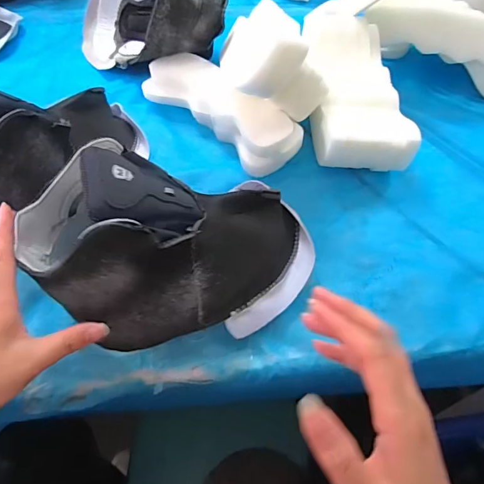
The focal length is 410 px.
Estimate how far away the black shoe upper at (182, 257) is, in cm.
37.5
